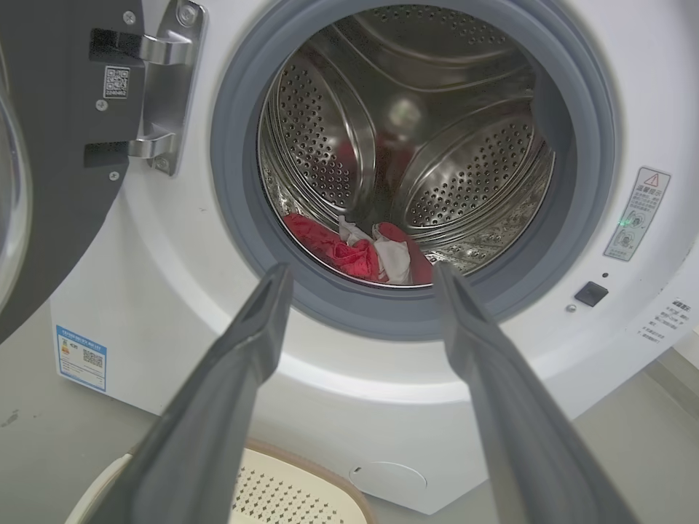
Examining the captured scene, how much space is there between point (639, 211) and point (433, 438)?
0.335m

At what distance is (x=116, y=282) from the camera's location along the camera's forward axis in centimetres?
38.2

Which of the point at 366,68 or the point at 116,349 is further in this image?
the point at 366,68

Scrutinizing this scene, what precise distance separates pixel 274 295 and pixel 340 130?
663 mm

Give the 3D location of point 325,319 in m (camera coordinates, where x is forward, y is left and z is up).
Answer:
(0.388, 0.025, -0.061)

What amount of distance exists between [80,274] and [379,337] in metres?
0.321

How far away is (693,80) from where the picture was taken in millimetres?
218

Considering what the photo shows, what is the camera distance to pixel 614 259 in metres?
0.301

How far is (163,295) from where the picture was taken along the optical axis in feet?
1.248

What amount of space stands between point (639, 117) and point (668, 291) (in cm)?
15.2

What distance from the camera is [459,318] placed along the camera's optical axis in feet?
0.264

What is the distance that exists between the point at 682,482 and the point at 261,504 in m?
1.127

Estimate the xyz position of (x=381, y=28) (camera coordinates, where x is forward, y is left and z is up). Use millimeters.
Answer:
(591, -54, 398)

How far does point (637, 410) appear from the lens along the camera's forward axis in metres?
1.065

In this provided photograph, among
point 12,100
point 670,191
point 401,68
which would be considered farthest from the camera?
point 401,68

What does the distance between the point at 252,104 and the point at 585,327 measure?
14.38 inches

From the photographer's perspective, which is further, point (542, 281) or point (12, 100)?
point (542, 281)

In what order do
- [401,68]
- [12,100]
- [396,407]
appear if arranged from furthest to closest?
[401,68] > [396,407] > [12,100]

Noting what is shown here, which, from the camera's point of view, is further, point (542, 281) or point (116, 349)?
point (116, 349)

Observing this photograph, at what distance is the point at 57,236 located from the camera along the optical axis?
0.853 ft

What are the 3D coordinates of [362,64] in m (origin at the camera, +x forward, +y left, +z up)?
(0.628, -0.022, 0.354)

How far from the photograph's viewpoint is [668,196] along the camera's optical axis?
0.865 ft

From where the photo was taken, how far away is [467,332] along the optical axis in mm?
76
